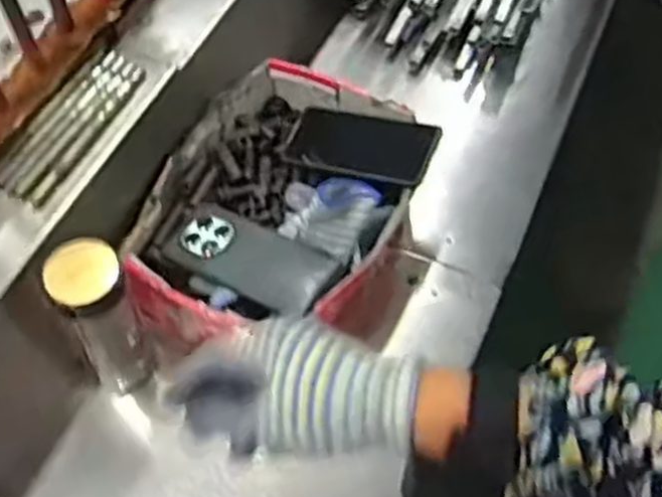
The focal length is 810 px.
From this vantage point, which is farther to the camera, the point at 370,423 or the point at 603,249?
the point at 603,249

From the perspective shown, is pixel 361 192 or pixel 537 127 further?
pixel 537 127

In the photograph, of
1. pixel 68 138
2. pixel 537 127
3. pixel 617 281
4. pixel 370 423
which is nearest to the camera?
pixel 370 423

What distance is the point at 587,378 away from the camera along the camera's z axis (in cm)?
40.1

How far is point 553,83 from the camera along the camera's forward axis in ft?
3.37

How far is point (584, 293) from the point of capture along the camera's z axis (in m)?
1.61

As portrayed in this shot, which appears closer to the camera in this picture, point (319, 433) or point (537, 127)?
point (319, 433)

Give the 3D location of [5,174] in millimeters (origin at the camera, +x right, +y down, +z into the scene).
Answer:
(-280, -64, 702)

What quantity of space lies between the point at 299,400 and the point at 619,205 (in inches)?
54.11

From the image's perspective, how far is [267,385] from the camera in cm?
42.2

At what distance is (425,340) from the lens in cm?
82.3

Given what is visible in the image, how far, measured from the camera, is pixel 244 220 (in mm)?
789

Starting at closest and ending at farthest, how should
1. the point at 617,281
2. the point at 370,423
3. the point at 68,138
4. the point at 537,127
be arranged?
the point at 370,423 → the point at 68,138 → the point at 537,127 → the point at 617,281

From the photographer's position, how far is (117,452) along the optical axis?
0.76 metres

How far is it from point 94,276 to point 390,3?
1.958 feet

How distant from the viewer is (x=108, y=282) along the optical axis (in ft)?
2.16

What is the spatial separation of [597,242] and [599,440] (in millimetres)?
1307

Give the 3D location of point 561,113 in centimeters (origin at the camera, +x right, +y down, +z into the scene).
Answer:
(29.2, -17.1, 100.9)

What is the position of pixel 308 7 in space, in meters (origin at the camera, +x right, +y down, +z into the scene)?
(-0.029, -0.313, 1.048)

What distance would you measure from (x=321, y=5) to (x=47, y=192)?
1.712ft

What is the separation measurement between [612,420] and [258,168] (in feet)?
1.82

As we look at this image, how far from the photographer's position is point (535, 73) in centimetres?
104.2

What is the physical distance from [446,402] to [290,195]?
0.854 feet
